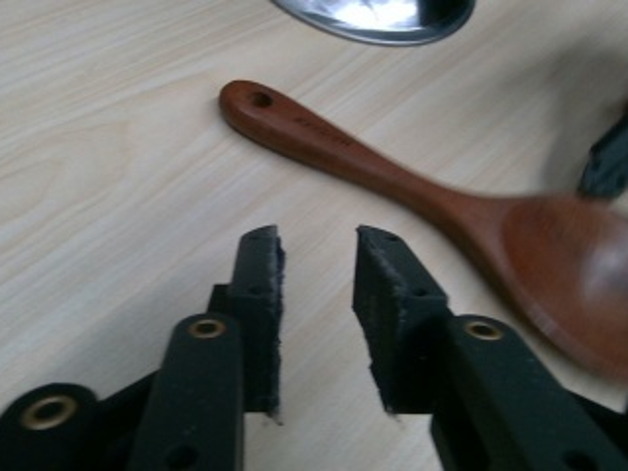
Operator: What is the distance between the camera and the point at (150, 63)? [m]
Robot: about 0.19 m
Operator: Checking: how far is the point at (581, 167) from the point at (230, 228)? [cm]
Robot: about 18 cm
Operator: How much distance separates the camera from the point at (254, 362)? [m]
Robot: about 0.08 m
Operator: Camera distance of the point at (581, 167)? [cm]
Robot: about 22 cm
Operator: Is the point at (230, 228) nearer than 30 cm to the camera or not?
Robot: yes
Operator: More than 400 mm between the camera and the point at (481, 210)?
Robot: no
